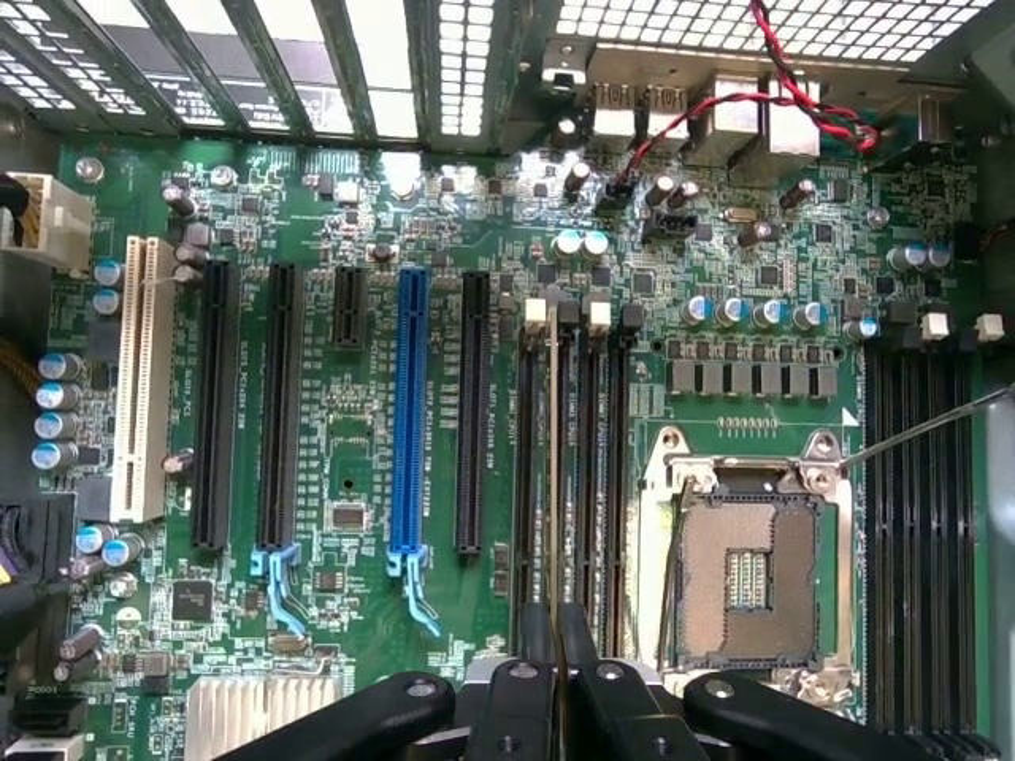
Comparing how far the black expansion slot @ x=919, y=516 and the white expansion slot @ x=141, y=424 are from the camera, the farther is the black expansion slot.
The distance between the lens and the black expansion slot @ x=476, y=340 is 21 cm.
